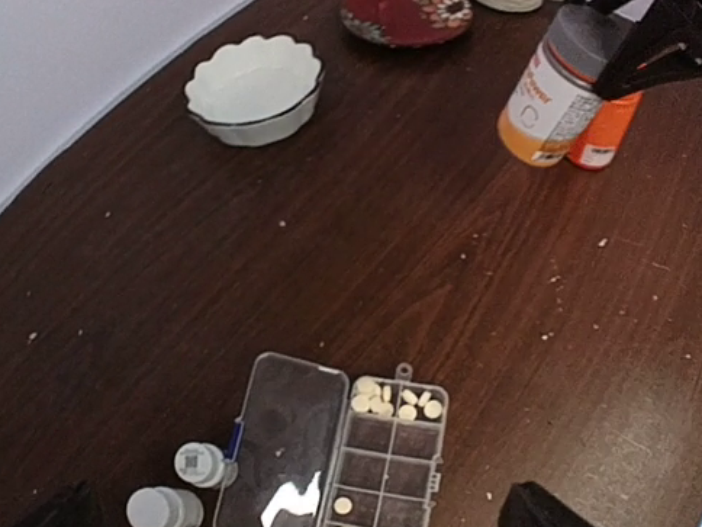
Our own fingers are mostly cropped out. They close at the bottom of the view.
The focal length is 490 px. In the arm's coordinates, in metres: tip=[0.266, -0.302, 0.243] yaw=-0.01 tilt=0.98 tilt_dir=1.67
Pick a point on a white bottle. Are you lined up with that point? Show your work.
White bottle: at (161, 511)
Where the gripper would land if lowered straight down: (360, 526)
Gap right in the picture ≈ -0.114 m
Gap up in the picture ≈ 0.005 m
Picture right, in the arm's axes = (cos(yaw), sin(yaw)) = (cos(-0.01), sin(-0.01)) = (1.000, -0.010)
Picture up, in the arm's axes = (-sin(yaw), cos(yaw)) = (0.010, 1.000)
Move = gap right × picture right + gap up × picture up = -0.114 × (1.000, -0.010) + 0.005 × (0.010, 1.000) = (-0.114, 0.006) m
Target = tip + move = (0.266, -0.302) + (-0.114, 0.006) = (0.152, -0.296) m
Length of the move = √((-0.114)² + 0.006²) = 0.114 m
Lined up (within 0.02 m)? 0.114 ≥ 0.02, so no
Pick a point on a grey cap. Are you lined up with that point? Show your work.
Grey cap: at (583, 35)
Where the gripper would land if lowered straight down: (360, 526)
Gap right in the picture ≈ 0.151 m
Gap up in the picture ≈ 0.223 m
Picture right, in the arm's axes = (cos(yaw), sin(yaw)) = (cos(-0.01), sin(-0.01)) = (1.000, -0.010)
Picture up, in the arm's axes = (-sin(yaw), cos(yaw)) = (0.010, 1.000)
Move = gap right × picture right + gap up × picture up = 0.151 × (1.000, -0.010) + 0.223 × (0.010, 1.000) = (0.153, 0.221) m
Target = tip + move = (0.266, -0.302) + (0.153, 0.221) = (0.419, -0.081) m
Length of the move = √(0.153² + 0.221²) = 0.269 m
Lined up (within 0.02 m)? 0.269 ≥ 0.02, so no
